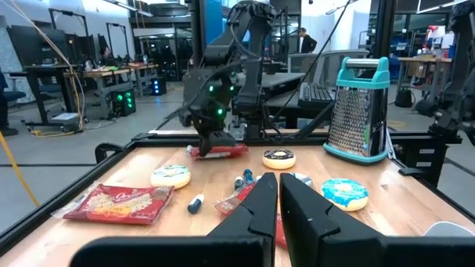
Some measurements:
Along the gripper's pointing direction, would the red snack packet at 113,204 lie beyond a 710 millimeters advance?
nope
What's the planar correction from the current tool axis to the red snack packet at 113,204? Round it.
left: 26 centimeters; down: 21 centimeters
